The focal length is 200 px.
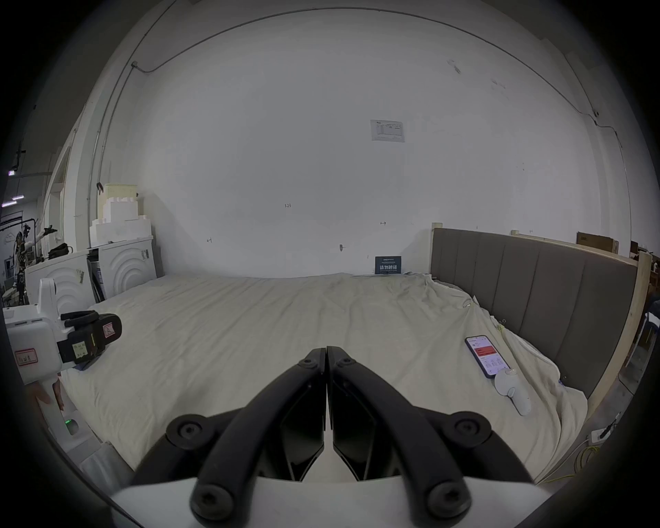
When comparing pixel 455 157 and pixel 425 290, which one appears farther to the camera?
pixel 455 157

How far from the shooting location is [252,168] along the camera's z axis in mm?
1162

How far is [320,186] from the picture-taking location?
3.862 feet

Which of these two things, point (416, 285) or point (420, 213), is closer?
point (416, 285)

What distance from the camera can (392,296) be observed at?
82.0 cm

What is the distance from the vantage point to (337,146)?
111.5 cm

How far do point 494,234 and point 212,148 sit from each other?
177.1cm

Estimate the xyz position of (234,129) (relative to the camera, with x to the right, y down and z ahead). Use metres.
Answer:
(-0.695, -0.989, 1.094)

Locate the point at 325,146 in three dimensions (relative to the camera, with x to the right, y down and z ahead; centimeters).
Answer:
(-2.9, -75.9, 111.8)

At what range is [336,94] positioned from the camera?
101.9 cm

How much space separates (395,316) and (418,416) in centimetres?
64.9

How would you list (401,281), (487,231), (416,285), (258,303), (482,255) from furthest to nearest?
(487,231) > (401,281) > (416,285) > (258,303) > (482,255)

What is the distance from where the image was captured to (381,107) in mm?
1028

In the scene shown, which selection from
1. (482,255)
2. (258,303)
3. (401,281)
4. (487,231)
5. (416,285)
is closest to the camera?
(482,255)

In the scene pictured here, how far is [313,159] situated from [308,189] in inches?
8.02

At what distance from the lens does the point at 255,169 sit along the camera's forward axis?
45.83 inches

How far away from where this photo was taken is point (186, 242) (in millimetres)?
1296

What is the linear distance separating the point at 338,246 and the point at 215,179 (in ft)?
3.38

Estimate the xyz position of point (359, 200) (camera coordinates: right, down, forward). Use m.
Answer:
(0.186, -0.406, 1.184)

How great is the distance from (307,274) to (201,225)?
0.91 metres

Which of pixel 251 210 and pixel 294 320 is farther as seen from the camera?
pixel 251 210

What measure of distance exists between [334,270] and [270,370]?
90.9 centimetres

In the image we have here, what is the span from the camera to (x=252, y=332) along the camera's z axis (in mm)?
570
